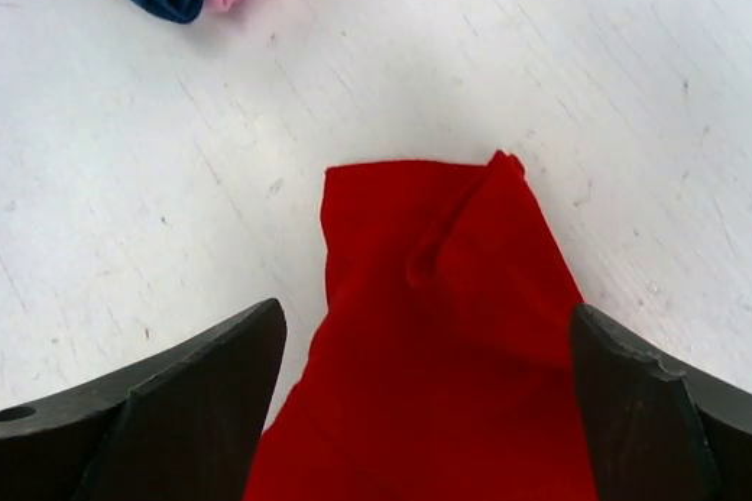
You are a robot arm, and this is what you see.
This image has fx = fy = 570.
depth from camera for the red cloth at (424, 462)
Estimated at 206 mm.
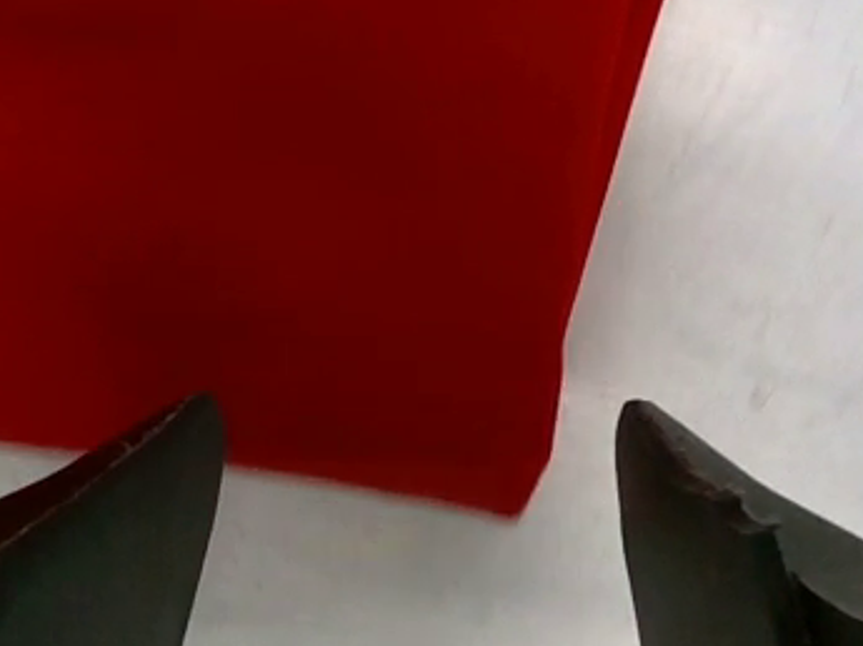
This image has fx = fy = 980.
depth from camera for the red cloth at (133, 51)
Estimated at 170 mm.
